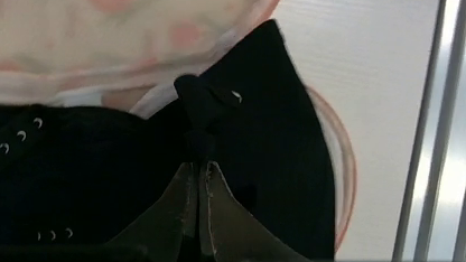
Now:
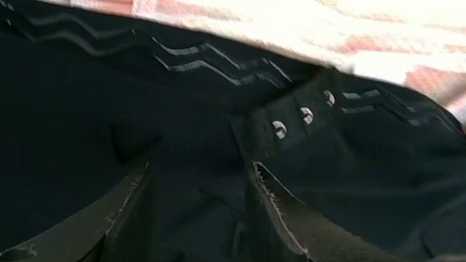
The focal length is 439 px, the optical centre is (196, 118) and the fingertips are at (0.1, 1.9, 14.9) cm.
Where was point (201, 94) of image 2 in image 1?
out of view
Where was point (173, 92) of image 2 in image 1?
out of view
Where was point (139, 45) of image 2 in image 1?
out of view
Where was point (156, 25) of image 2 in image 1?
out of view
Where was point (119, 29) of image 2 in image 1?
out of view
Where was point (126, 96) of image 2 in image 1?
out of view
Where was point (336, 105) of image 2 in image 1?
[46, 125]
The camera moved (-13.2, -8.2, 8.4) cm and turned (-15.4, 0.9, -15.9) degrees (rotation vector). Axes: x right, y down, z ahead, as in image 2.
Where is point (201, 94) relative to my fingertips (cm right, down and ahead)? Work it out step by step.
Same point in image 1: out of view, so can't triangulate
Depth by eye ≈ 14.7 cm
Right of the camera = (x - centre x) × depth / focal length = (201 - 196) × 14.7 / 439 = 0.2 cm
Down from the camera = (y - centre y) × depth / focal length = (94 - 118) × 14.7 / 439 = -0.8 cm
From the fingertips = (right, down, depth) - fingertips = (0.2, -0.8, 14.7) - (0.1, 1.9, 14.9) = (0.1, -2.7, -0.2) cm
Between the fingers? no
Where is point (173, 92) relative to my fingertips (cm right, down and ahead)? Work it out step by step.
Same point in image 1: out of view, so can't triangulate
Depth by eye ≈ 14.6 cm
Right of the camera = (x - centre x) × depth / focal length = (173 - 196) × 14.6 / 439 = -0.8 cm
Down from the camera = (y - centre y) × depth / focal length = (92 - 118) × 14.6 / 439 = -0.9 cm
From the fingertips = (right, down, depth) - fingertips = (-0.8, -0.9, 14.6) - (0.1, 1.9, 14.9) = (-0.9, -2.8, -0.3) cm
Between the fingers? no
